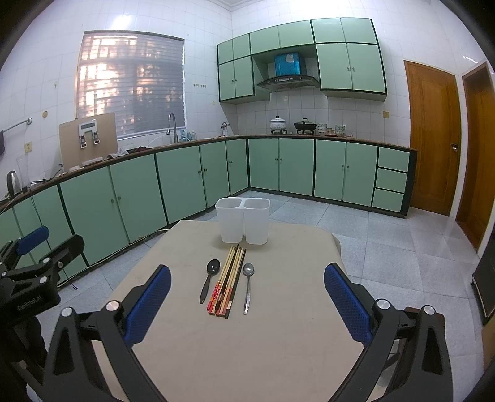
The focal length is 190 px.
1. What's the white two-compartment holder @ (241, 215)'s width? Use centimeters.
14.2 cm
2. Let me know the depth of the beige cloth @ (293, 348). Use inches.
9.9 in
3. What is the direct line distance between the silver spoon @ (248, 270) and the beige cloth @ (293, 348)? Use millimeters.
225 mm
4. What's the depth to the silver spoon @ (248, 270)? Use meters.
0.444 m
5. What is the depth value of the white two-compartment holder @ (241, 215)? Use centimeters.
52.2 cm
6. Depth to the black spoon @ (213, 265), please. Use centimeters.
45.8 cm
